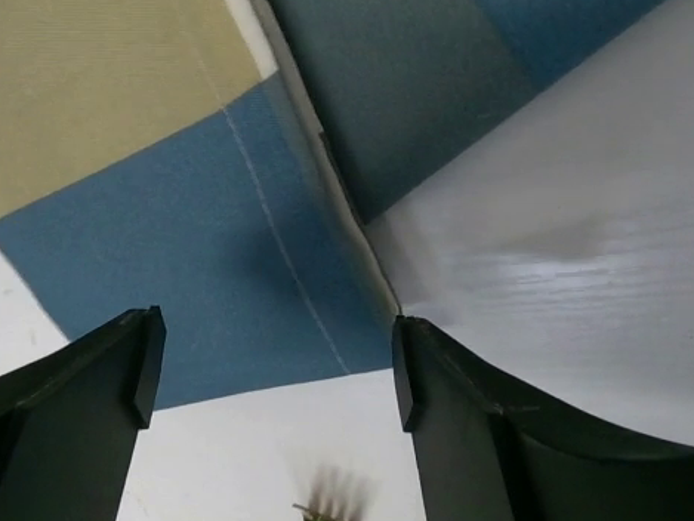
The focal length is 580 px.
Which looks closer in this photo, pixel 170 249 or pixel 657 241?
pixel 657 241

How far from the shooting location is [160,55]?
160 millimetres

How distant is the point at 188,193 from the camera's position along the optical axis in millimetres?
179

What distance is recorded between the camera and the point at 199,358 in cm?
22.2

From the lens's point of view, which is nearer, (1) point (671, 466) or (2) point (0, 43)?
(1) point (671, 466)

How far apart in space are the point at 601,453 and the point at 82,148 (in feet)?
0.573

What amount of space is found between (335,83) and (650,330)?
0.349 feet

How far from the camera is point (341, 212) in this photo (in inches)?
6.53

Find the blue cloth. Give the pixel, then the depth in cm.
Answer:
(224, 256), 18.7 cm

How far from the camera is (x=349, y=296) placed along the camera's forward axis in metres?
0.179

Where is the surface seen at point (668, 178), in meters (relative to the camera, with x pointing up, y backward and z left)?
(0.019, -0.141, -0.075)

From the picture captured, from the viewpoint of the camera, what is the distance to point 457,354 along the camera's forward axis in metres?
0.115

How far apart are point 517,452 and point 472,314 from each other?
0.103m

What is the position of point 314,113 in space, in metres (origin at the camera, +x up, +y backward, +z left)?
(0.040, -0.158, 0.009)

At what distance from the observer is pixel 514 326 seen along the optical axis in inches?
6.85

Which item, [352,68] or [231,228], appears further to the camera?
[231,228]

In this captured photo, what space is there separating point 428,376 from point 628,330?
2.78 inches

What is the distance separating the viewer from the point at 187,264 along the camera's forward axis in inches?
7.70
